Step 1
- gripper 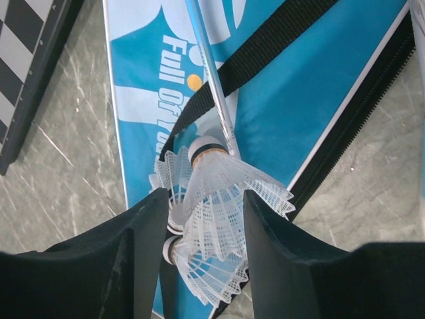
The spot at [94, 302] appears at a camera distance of 62 mm.
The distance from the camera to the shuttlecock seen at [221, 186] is 156 mm.
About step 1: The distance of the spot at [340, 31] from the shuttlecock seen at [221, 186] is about 102 mm.
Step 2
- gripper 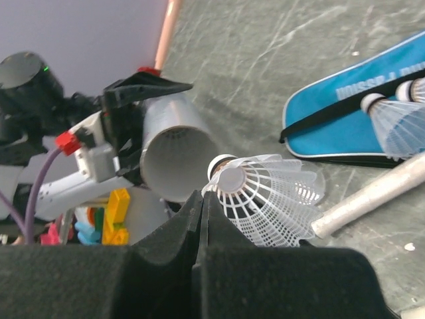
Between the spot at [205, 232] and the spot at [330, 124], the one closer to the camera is the spot at [205, 232].
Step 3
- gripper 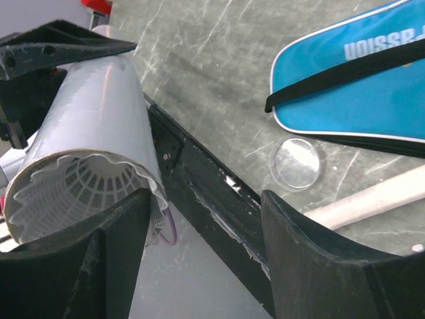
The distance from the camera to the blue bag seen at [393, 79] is 255 mm.
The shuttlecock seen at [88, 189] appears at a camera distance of 177 mm.
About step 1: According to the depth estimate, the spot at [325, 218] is 210 mm from the camera.
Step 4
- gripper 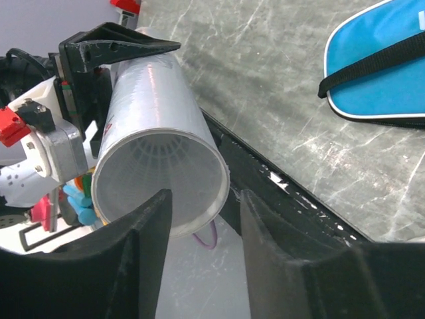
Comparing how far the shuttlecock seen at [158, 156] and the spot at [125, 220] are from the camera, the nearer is the spot at [125, 220].
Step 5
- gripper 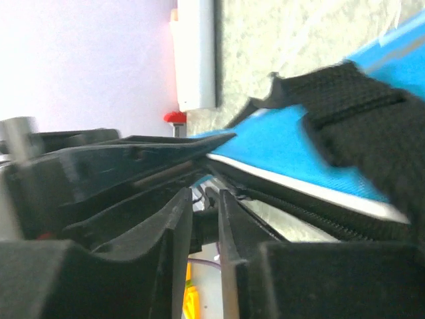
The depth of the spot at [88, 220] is 122 mm.
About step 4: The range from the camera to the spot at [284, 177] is 375 mm.
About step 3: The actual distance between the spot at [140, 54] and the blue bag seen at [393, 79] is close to 443 mm.
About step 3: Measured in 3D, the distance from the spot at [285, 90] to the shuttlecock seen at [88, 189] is 230 mm.
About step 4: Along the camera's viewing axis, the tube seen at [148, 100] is 168 mm out.
